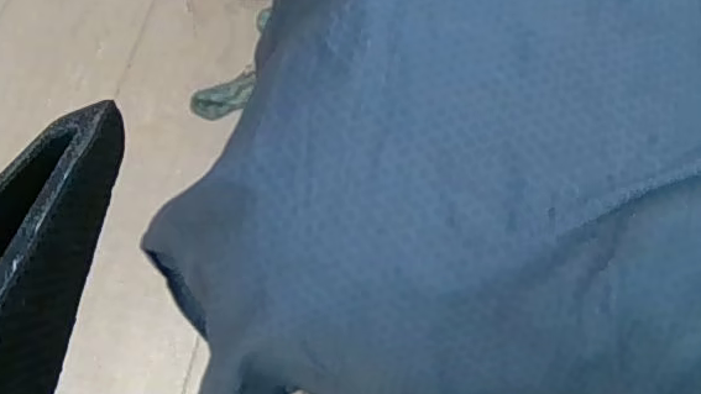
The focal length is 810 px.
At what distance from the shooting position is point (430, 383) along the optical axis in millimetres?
409

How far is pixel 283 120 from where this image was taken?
1.362 feet

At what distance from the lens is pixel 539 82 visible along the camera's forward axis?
0.422m

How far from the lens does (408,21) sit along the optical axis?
426mm

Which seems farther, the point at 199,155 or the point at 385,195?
the point at 199,155

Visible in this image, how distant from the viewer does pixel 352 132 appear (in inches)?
16.02

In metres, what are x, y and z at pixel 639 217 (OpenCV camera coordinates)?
(0.147, 0.010, 0.408)

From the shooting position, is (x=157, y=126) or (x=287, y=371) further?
(x=157, y=126)

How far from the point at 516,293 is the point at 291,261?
0.371ft

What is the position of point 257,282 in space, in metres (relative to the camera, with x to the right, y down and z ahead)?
(-0.049, 0.044, 0.418)

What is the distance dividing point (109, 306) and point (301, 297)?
0.537 m

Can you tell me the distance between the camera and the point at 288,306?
41.2cm

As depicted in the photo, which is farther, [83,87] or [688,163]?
[83,87]

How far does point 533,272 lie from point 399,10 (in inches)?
6.12

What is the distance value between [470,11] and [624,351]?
195mm

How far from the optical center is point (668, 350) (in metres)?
0.402

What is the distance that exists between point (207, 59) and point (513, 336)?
2.254 ft

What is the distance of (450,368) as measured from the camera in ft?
1.331

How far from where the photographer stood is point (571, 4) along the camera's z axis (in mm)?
442

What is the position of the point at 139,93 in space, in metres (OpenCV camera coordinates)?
(-0.260, -0.128, 0.974)

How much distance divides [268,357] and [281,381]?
0.071 feet
